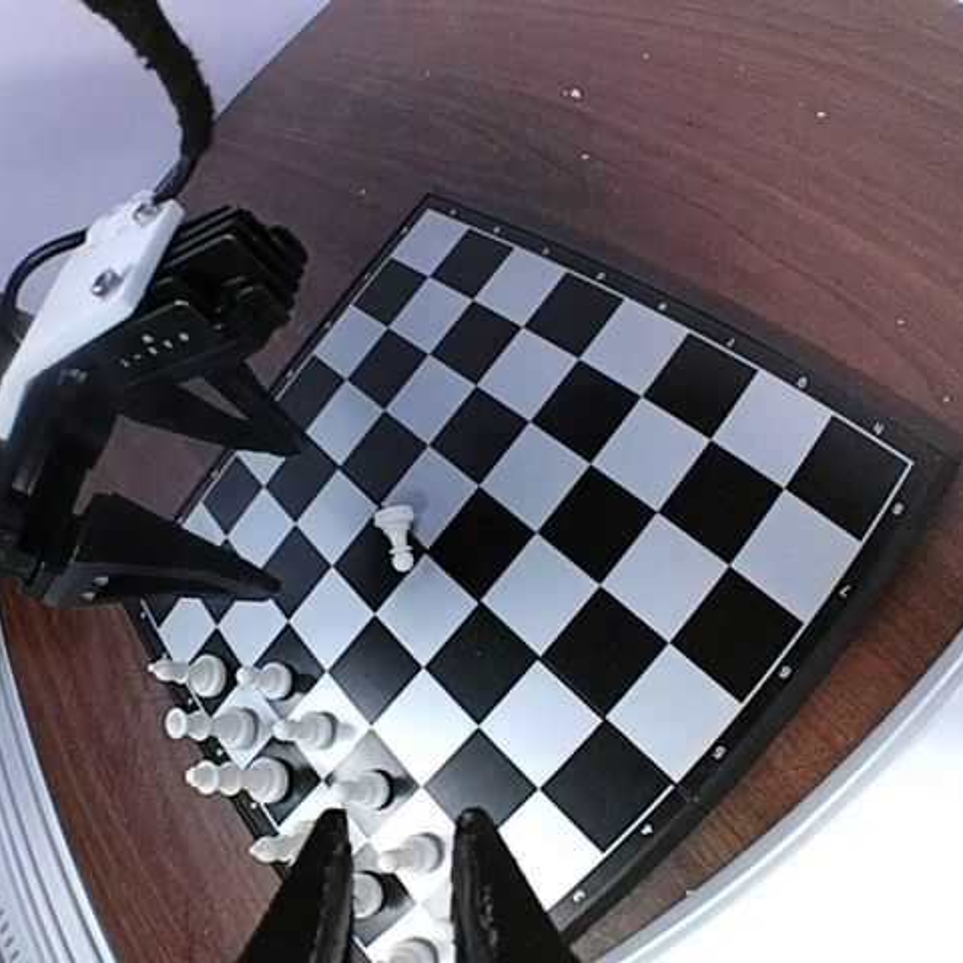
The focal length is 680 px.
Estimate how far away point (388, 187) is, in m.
0.384
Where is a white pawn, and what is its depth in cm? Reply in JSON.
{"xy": [392, 520], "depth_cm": 26.8}
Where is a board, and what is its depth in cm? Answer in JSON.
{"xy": [669, 510], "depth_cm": 21.7}
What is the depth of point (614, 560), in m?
0.221
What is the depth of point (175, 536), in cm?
19.5
